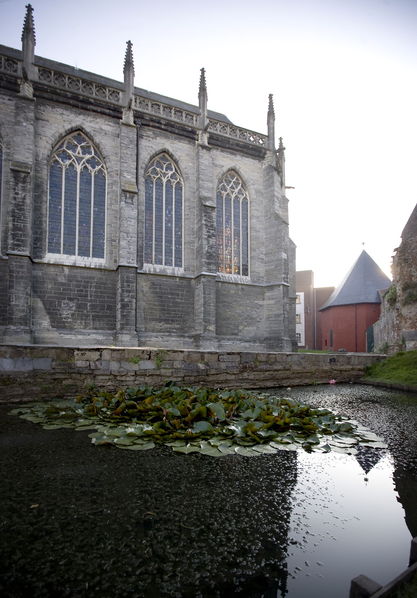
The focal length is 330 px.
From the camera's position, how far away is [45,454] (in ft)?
11.5

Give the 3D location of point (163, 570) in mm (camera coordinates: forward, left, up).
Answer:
(1707, 232, -1404)

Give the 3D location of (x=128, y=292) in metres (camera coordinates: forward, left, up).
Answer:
(13.82, 3.34, 0.28)

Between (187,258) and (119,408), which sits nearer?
(119,408)

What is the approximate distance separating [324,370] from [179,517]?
28.5 feet

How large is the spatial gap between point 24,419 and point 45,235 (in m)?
10.3

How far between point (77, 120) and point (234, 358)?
12.7m

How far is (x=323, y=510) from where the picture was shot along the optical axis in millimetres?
2426

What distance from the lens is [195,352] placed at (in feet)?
25.7

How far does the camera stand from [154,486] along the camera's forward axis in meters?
2.77

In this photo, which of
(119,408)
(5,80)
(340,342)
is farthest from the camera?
(340,342)

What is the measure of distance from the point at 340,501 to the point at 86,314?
41.8 ft

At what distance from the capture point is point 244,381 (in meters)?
8.45

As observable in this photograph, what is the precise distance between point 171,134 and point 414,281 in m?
12.8

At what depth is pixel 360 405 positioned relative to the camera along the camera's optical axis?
659cm

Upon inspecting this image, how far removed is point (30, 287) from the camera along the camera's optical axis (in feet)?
41.7

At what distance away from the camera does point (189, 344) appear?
15.3 meters

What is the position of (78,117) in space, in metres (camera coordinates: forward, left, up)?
(14.35, 5.67, 7.89)

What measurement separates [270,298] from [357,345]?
54.4ft

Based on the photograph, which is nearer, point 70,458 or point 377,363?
point 70,458

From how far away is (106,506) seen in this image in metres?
2.39

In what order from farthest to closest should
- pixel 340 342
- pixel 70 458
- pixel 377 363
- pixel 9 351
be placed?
1. pixel 340 342
2. pixel 377 363
3. pixel 9 351
4. pixel 70 458

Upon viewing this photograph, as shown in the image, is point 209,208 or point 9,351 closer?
point 9,351
